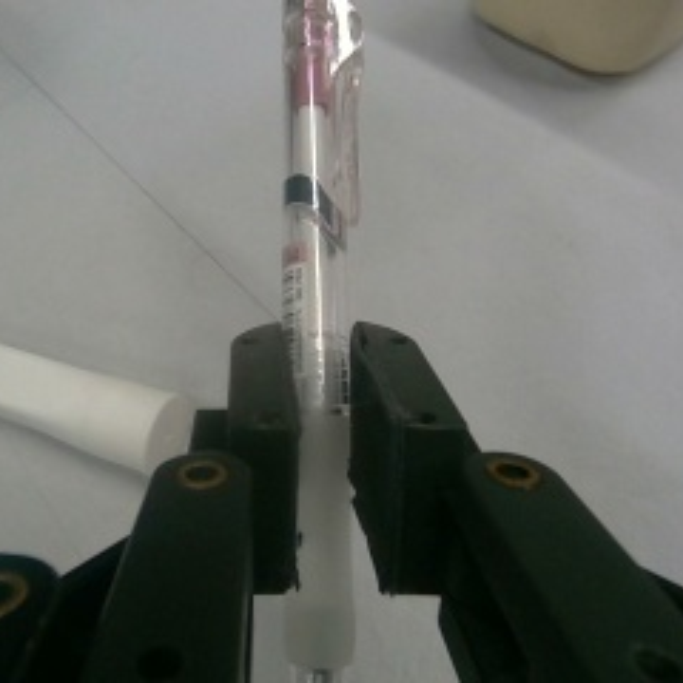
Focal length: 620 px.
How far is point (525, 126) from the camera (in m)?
0.227
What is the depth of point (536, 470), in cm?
7.0
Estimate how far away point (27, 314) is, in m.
0.222
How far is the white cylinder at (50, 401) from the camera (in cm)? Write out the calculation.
Real span ~ 2.0 cm
Opposite edges: (42, 432), (60, 366)
Span in pixels = sqrt((60 - 42)**2 + (432 - 366)**2) = 68 px
Distance from the camera = focal length * real span / span in pixels = 620 * 2.0 / 68 = 18.2 cm
